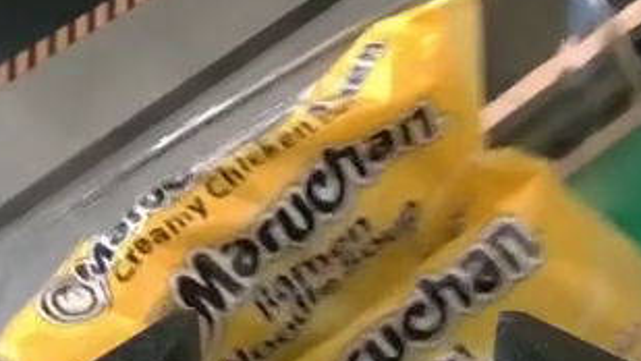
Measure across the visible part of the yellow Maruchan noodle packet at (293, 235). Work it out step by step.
True span ≈ 5.4 cm
Opposite edges: (220, 155), (361, 310)
Span in pixels = sqrt((361 - 220)^2 + (310 - 155)^2) = 210 px
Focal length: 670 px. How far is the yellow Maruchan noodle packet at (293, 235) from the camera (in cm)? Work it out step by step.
Distance from the camera = focal length * true span / span in pixels = 670 * 5.4 / 210 = 17.2 cm
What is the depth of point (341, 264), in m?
0.169
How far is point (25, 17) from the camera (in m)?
1.934
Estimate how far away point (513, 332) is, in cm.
9.9
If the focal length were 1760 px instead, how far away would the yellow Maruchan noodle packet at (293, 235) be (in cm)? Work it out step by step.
Distance from the camera = focal length * true span / span in pixels = 1760 * 5.4 / 210 = 45.3 cm
